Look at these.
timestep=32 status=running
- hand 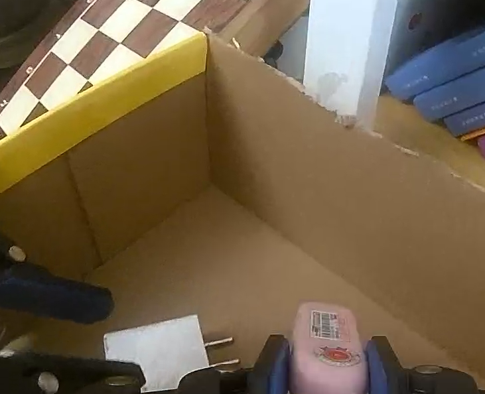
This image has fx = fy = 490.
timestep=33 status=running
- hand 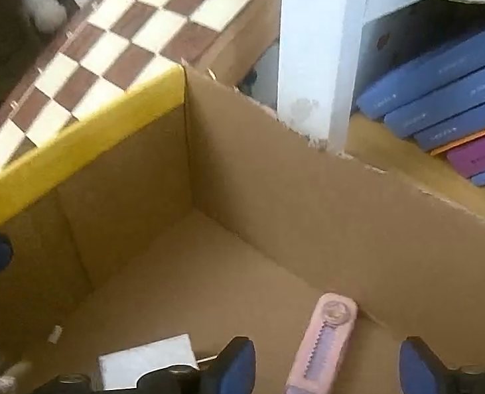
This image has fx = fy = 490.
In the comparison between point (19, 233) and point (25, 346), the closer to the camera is point (19, 233).
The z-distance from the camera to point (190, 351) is 24.8 centimeters.
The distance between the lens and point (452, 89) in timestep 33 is 29.6 centimeters.
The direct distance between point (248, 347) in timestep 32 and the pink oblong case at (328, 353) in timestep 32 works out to 13.3 centimeters.
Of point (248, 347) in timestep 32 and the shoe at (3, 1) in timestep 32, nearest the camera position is point (248, 347) in timestep 32.
